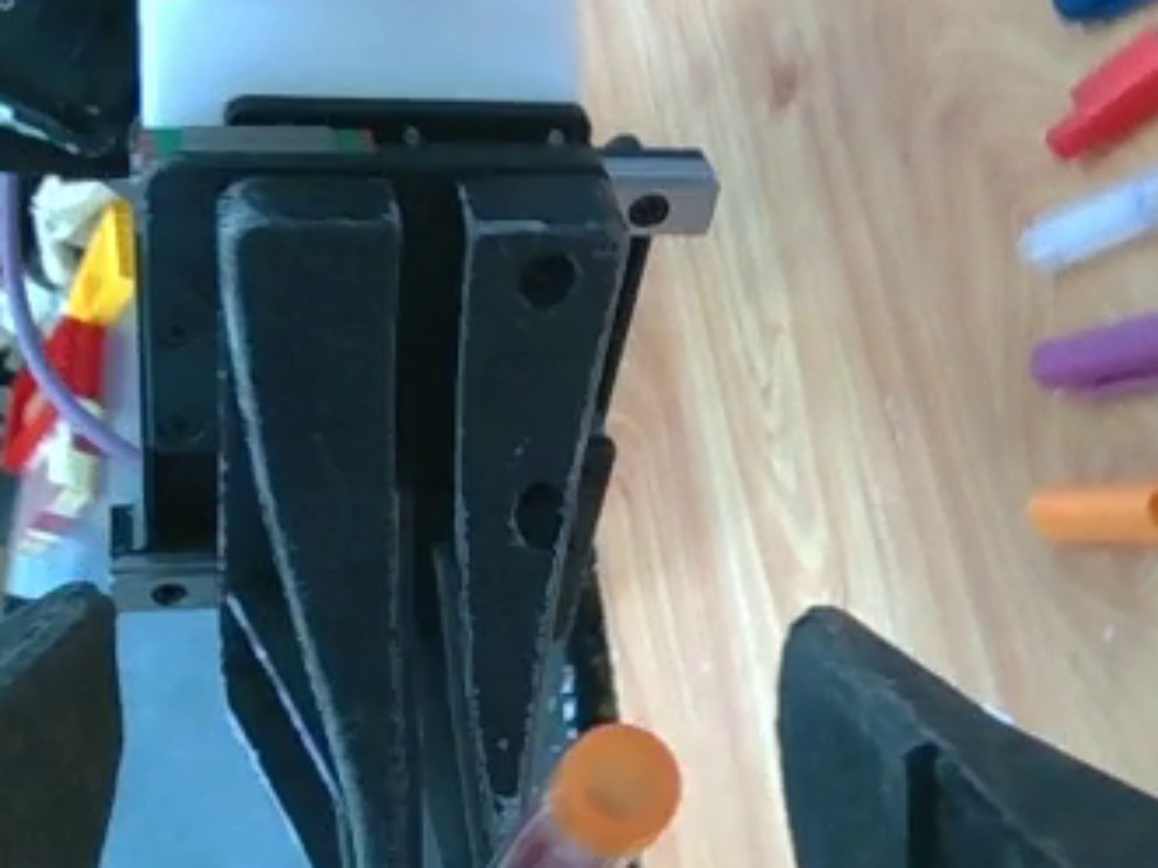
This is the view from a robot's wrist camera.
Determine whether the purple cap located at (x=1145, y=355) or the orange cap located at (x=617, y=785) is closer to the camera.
orange cap
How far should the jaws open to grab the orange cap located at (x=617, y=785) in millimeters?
10
